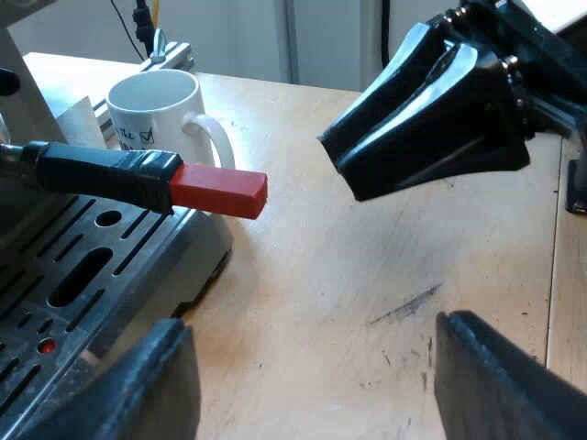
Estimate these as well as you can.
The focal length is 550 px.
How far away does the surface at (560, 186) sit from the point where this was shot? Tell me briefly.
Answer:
It's 50.1cm away.
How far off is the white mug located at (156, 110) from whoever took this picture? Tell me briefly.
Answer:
It's roughly 45.7cm from the lens.
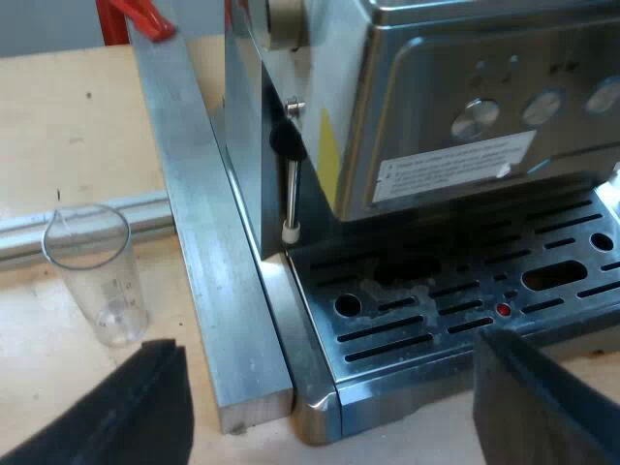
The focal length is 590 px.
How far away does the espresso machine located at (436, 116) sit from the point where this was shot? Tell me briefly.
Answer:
It's 21.5cm away.
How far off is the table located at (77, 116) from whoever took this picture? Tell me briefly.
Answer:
It's roughly 59.4cm from the lens.
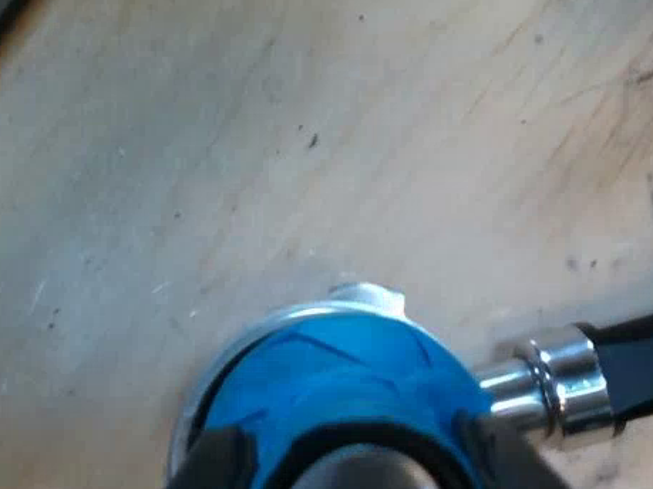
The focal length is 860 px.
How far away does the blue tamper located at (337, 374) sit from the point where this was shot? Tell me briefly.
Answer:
It's 13.3cm away.
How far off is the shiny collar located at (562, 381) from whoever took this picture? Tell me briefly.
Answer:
It's roughly 17.6cm from the lens.
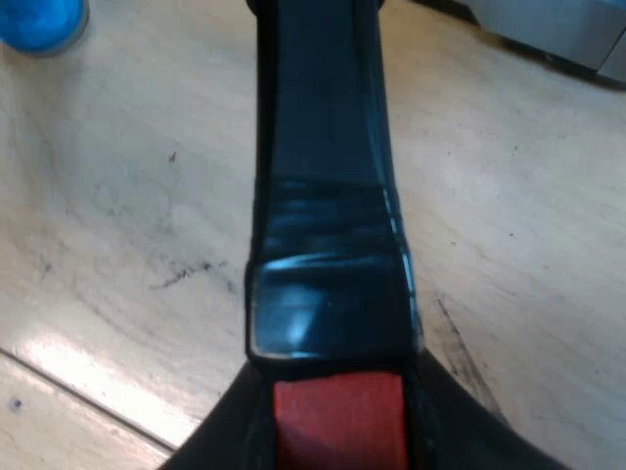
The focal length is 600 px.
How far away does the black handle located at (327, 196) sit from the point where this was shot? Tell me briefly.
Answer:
It's 9.2cm away.
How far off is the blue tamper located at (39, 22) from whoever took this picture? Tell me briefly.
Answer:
It's roughly 30.3cm from the lens.
